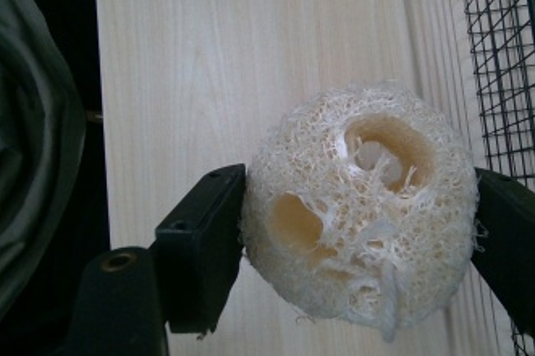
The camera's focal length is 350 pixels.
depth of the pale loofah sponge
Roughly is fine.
~8 cm
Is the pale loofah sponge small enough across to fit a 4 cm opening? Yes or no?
No
